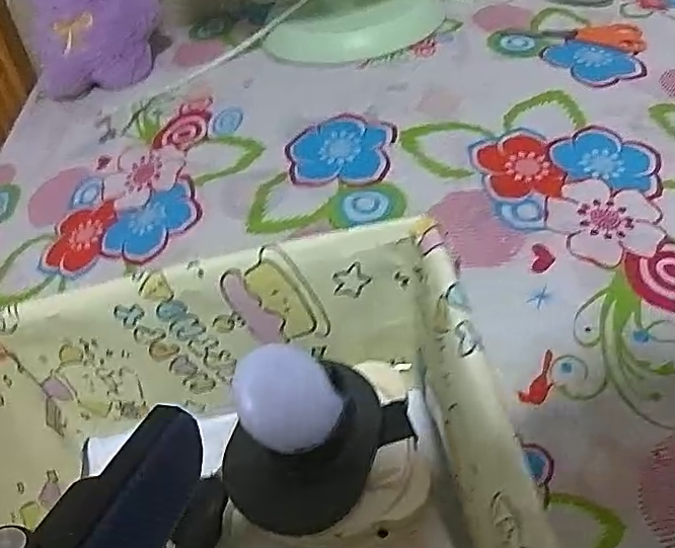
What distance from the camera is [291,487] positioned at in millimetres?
211

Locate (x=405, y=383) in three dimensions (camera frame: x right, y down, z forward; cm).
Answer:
(2.7, 4.4, 24.7)

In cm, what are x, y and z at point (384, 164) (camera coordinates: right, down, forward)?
(3.0, -7.1, 40.3)

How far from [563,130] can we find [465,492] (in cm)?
28.4

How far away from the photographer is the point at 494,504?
0.523 ft

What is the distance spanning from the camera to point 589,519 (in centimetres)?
22.6

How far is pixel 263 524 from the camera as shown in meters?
0.21

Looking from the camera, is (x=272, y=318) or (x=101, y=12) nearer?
(x=272, y=318)

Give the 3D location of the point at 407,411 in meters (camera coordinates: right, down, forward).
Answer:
(0.026, 0.054, 0.238)

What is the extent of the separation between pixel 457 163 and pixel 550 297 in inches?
4.85

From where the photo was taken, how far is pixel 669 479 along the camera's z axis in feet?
0.74

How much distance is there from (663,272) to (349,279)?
0.18 meters

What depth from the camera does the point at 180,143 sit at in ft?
1.52

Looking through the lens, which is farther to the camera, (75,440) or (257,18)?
(257,18)

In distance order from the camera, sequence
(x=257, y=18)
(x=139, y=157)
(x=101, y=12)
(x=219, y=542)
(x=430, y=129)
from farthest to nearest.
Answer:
(x=257, y=18)
(x=101, y=12)
(x=139, y=157)
(x=430, y=129)
(x=219, y=542)

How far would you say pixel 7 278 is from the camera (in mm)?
397

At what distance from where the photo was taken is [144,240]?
395 mm

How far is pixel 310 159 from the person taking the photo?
41.9 centimetres

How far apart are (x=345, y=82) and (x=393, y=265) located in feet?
0.96

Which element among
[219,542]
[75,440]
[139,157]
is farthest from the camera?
[139,157]

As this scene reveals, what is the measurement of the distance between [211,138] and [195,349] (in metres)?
0.26

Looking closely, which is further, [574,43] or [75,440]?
[574,43]

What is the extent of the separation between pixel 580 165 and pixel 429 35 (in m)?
0.22
